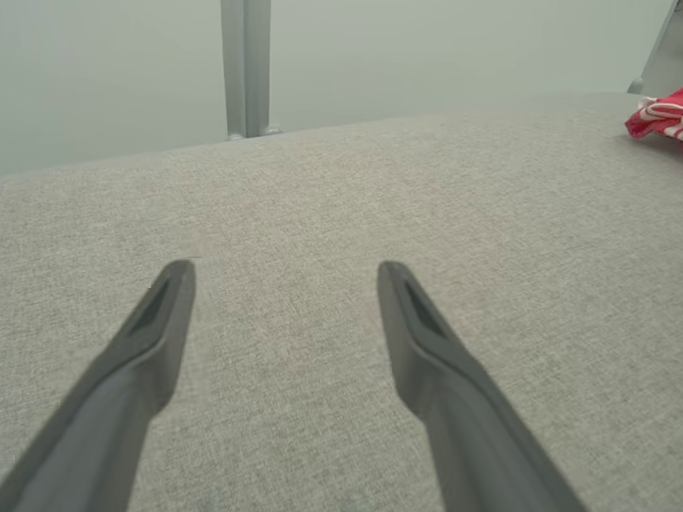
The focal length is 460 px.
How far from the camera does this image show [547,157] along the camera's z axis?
15.65 inches

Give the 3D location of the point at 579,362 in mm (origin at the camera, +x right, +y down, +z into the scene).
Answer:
(105, 47, 219)

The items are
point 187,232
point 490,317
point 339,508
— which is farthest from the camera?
point 187,232

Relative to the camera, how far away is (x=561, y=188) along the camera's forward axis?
0.35 meters

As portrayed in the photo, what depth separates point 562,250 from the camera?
11.21 inches

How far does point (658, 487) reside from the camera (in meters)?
0.18

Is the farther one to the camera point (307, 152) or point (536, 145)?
point (536, 145)

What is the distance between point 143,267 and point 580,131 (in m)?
0.42

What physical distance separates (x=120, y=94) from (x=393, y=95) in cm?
47.2

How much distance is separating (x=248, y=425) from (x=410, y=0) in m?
0.77

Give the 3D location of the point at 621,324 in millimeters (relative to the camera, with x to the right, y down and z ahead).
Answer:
(135, 33, 242)

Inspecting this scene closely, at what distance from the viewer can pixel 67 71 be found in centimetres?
54.1

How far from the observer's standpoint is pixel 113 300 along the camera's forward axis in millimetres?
211

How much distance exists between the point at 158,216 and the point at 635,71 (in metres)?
1.27

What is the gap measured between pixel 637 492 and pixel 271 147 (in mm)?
324

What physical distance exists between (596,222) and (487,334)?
0.14 metres

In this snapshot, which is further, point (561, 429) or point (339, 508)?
point (561, 429)

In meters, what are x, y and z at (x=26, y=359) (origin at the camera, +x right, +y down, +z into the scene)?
(-0.134, 0.045, 0.179)

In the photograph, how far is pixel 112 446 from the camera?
64 millimetres

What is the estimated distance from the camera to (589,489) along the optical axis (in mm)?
175

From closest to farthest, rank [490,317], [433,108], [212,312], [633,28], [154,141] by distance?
[212,312] → [490,317] → [154,141] → [433,108] → [633,28]

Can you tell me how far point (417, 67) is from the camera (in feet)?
2.73

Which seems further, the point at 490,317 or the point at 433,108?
the point at 433,108
